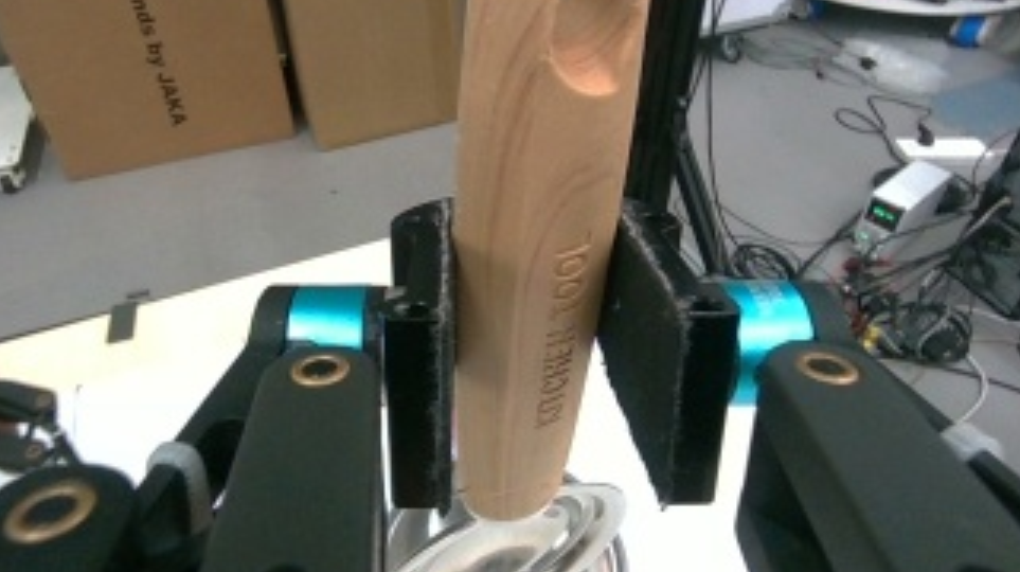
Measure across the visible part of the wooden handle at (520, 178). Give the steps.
Real span ≈ 2.1 cm
Edge pixels: (460, 173), (621, 189)
Apparent span = sqrt((621 - 460)^2 + (189 - 173)^2) = 162 px
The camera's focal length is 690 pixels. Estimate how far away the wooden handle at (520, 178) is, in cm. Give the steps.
Depth = focal length * real span / apparent span = 690 * 2.1 / 162 = 8.9 cm
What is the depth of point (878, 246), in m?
1.451
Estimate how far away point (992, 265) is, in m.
1.352
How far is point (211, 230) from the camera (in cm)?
166.9
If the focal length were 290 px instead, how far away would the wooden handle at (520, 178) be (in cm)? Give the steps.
Depth = focal length * real span / apparent span = 290 * 2.1 / 162 = 3.8 cm
